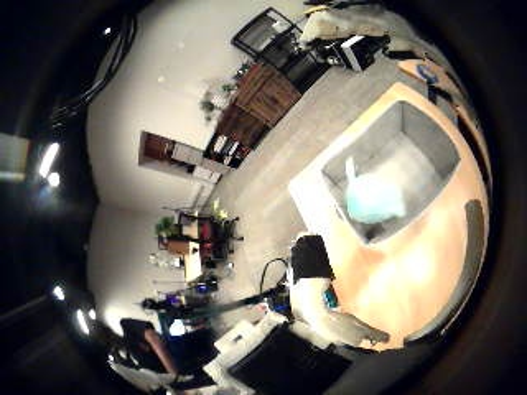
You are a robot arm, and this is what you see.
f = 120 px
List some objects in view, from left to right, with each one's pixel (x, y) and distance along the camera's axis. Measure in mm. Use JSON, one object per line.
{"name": "green potted plant", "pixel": [165, 227], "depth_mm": 2018}
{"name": "green potted plant", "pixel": [206, 104], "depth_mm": 1652}
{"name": "dark wooden cabinet", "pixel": [264, 94], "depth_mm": 1532}

